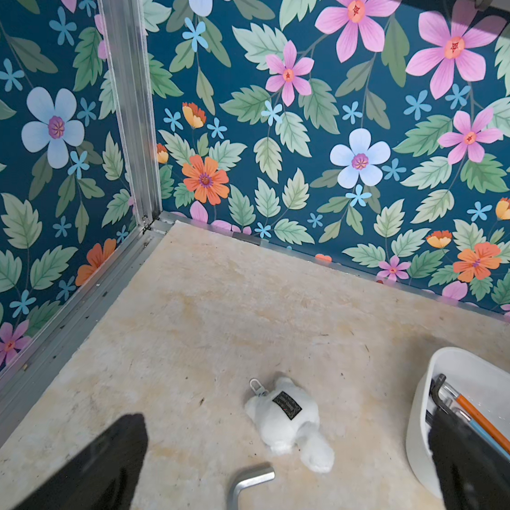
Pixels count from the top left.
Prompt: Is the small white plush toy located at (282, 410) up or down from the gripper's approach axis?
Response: Down.

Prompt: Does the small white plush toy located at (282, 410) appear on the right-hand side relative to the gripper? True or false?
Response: False.

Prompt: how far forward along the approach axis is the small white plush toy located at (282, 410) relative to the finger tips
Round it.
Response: 16 centimeters.

